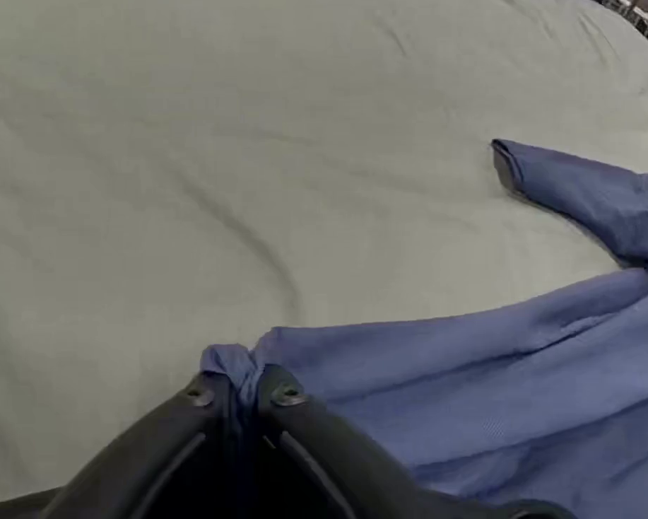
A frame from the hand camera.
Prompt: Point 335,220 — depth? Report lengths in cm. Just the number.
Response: 23.1

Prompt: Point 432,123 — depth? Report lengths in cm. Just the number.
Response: 30.2

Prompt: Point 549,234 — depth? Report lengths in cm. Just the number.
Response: 26.7

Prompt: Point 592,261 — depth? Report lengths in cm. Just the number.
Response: 26.6

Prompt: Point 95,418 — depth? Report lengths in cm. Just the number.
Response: 14.8

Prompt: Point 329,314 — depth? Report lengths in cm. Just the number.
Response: 20.2

